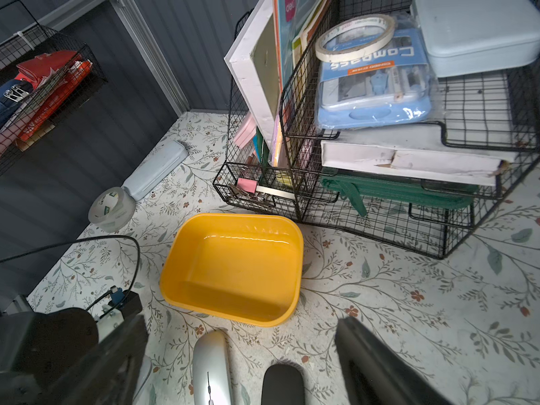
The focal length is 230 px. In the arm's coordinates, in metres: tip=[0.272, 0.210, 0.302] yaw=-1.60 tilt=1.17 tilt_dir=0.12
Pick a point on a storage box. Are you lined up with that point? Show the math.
Storage box: pixel (233, 270)
Where the gripper would land if lowered straight down: (314, 375)
Error right in the image: about -0.123 m
Error up in the image: about 0.152 m
Image right, in the arm's axes = (cos(yaw), sin(yaw)) = (cos(-1.60), sin(-1.60)) = (-0.029, -1.000)
Image up, in the arm's axes = (-sin(yaw), cos(yaw)) = (1.000, -0.029)
Move = error right * image right + error up * image up = -0.123 * (-0.029, -1.000) + 0.152 * (1.000, -0.029) = (0.156, 0.119) m
Goal = tip + move = (0.272, 0.210) + (0.156, 0.119) = (0.428, 0.329) m
Length of the move = sqrt(0.156^2 + 0.119^2) = 0.196 m
Lined up (within 0.02 m)? 0.196 >= 0.02, so no
